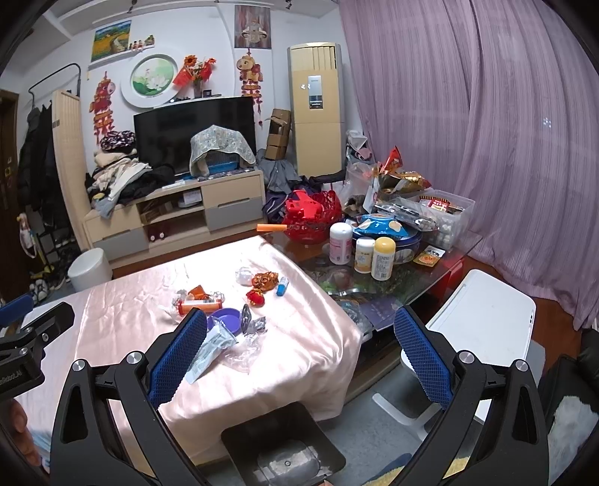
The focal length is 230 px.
Is the spot at pixel (282, 290) more remote from the camera than the spot at pixel (258, 354)?
(a) No
(b) Yes
Answer:
b
between the spot at pixel (195, 164) and the spot at pixel (350, 327) which is further from camera
(a) the spot at pixel (195, 164)
(b) the spot at pixel (350, 327)
Answer:
a
the spot at pixel (225, 161) or the spot at pixel (381, 267) nearer to camera
(a) the spot at pixel (381, 267)
(b) the spot at pixel (225, 161)
Answer:
a
The spot at pixel (133, 323) is how far from the camera?
(a) 42.3 centimetres
(b) 62.0 centimetres
(c) 90.8 centimetres
(d) 28.9 centimetres
Answer:
a
For the log: distance between the spot at pixel (381, 267) and the spot at pixel (133, 323)?
(a) 61.4 centimetres
(b) 99.0 centimetres
Answer:
a
Q: distance between the spot at pixel (282, 290) and the spot at pixel (258, 354)?
(a) 11.0 centimetres
(b) 17.7 centimetres
(c) 4.3 centimetres
(d) 6.9 centimetres
Answer:
b
